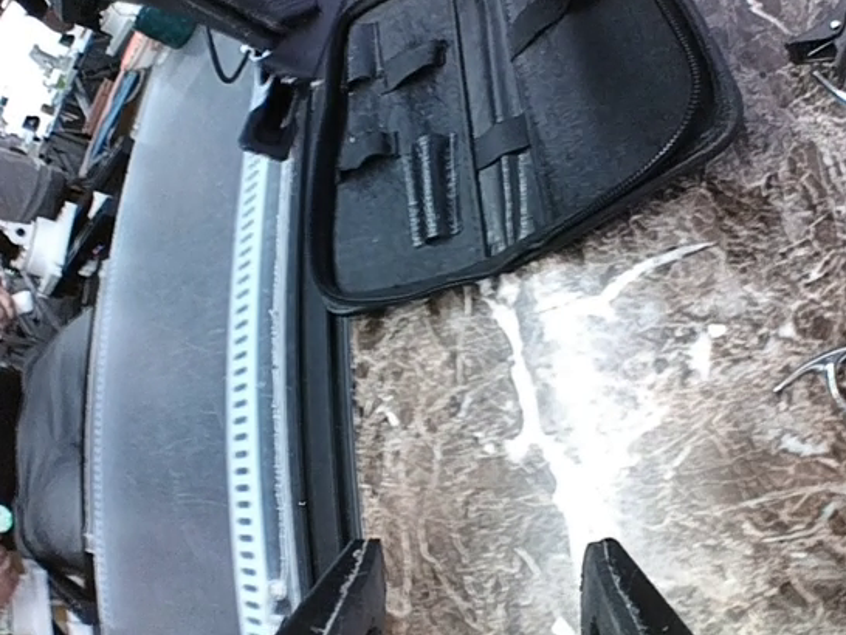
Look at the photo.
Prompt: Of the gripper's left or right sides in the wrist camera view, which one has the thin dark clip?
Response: Right

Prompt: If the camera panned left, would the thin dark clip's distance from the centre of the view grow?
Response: Yes

